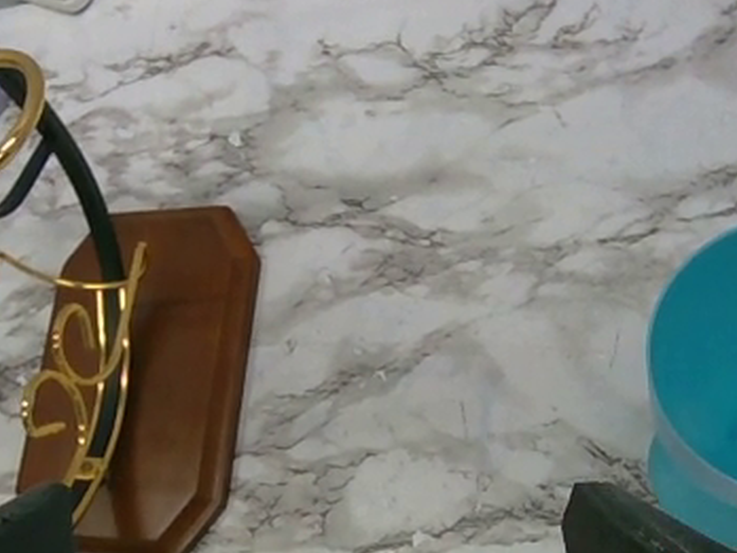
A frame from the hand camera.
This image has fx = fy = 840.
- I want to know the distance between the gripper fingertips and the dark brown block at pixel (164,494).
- 32.9 centimeters
